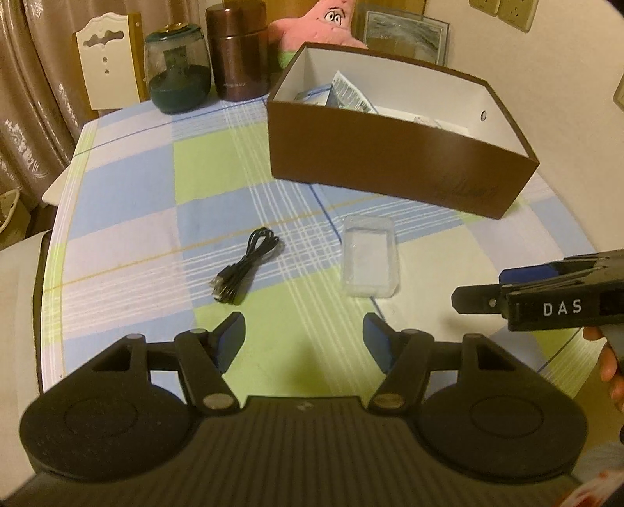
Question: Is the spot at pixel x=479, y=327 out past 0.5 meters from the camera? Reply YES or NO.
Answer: NO.

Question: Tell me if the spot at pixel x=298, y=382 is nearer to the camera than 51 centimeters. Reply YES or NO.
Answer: YES.

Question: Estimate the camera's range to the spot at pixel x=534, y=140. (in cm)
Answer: 42.3

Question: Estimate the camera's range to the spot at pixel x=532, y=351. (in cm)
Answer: 25.3

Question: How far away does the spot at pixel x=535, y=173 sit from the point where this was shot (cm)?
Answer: 43.7

